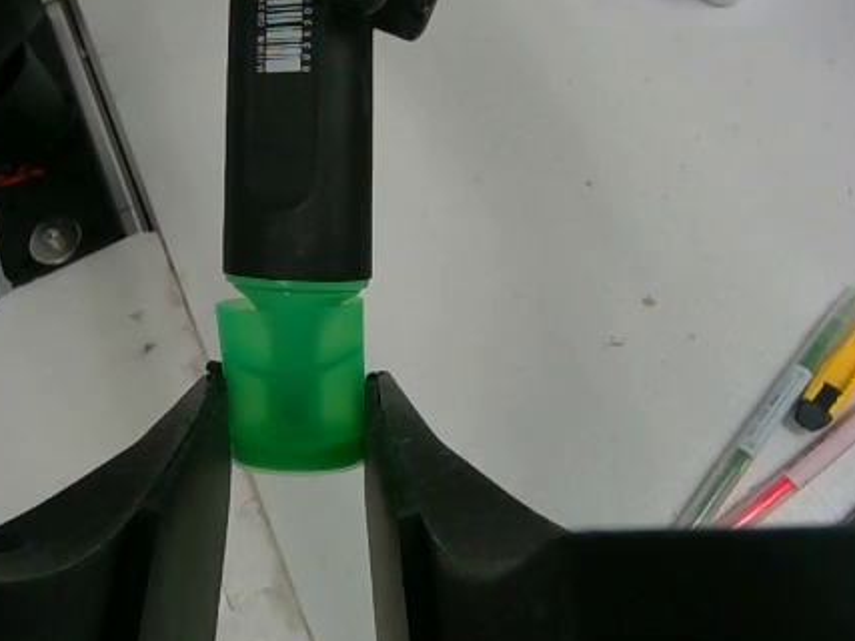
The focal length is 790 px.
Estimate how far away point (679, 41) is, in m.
0.434
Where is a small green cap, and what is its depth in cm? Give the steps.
Position in the image: (291, 337)
Opposite edges: (289, 471), (291, 283)
Size in the image = √((291 − 289)² + (471 − 283)²) = 188 px
Real size ≈ 3.2 cm
Distance from the camera = focal length × real size ÷ size in the image = 790 × 3.2 ÷ 188 = 13.4 cm
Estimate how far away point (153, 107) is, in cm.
47.6
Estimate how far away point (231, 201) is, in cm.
13.4
